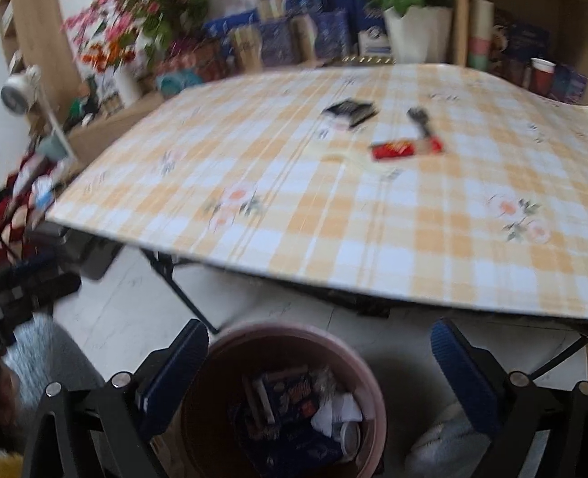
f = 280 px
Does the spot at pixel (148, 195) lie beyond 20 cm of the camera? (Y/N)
Y
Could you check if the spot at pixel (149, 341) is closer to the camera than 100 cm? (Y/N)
Y
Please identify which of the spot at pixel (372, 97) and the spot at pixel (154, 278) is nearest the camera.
The spot at pixel (372, 97)
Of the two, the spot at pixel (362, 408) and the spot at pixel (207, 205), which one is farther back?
The spot at pixel (362, 408)
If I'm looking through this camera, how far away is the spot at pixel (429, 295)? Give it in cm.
Roughly 16.9 cm
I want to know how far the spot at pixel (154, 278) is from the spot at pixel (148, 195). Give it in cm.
Roughly 68.3 cm
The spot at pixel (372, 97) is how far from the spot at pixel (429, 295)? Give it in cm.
Roughly 36.5 cm
